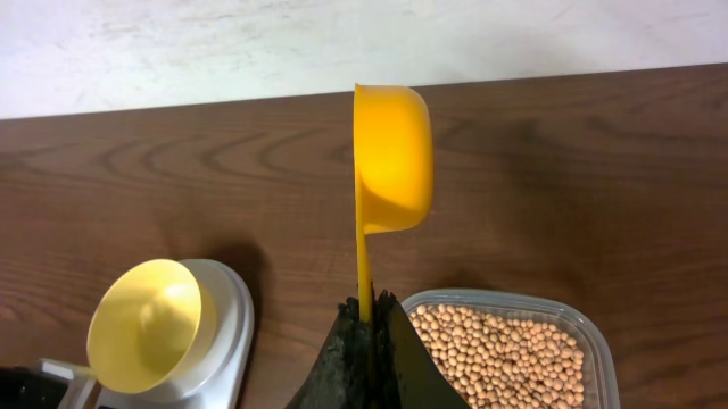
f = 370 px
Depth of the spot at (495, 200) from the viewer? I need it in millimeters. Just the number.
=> 400
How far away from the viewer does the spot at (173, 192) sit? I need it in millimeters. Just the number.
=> 516
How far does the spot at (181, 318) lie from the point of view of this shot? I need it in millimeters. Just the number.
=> 377
